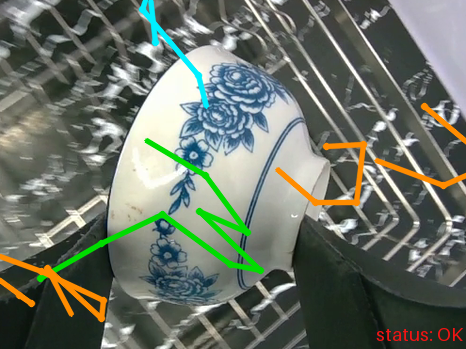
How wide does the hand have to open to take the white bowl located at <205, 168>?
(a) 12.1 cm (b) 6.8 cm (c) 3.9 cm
(b)

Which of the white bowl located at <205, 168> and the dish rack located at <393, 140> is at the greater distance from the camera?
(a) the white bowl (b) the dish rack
(b)

